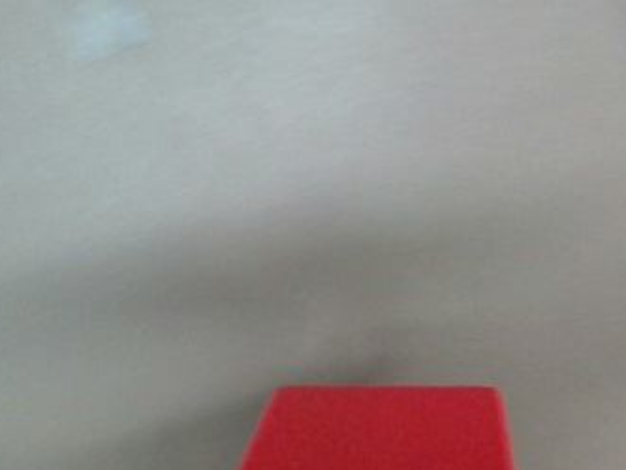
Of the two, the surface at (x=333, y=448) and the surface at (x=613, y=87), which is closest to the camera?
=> the surface at (x=333, y=448)
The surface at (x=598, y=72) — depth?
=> 25.7 cm
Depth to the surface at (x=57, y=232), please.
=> 25.5 cm
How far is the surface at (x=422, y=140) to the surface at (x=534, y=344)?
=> 8.8 cm
